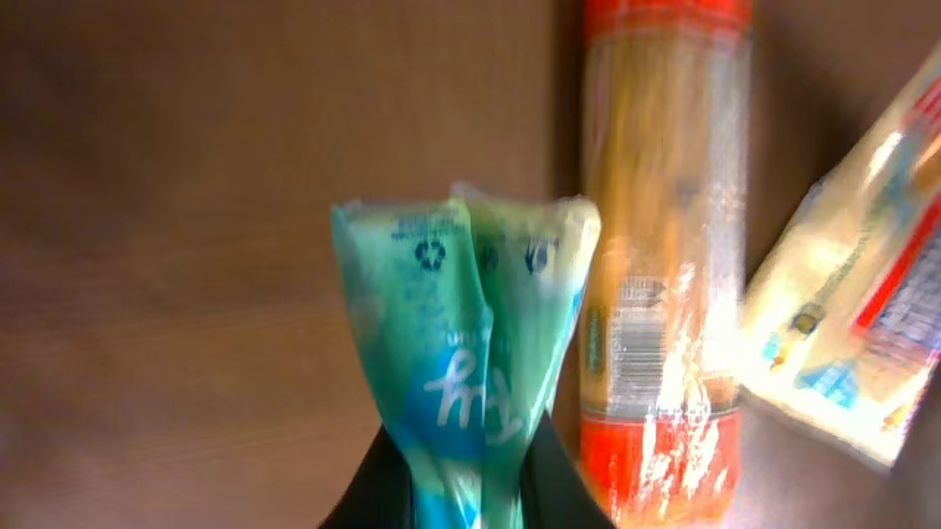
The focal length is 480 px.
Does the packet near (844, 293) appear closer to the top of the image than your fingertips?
Yes.
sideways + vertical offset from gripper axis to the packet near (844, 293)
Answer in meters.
It's 0.215 m right and 0.062 m down in the gripper's frame.
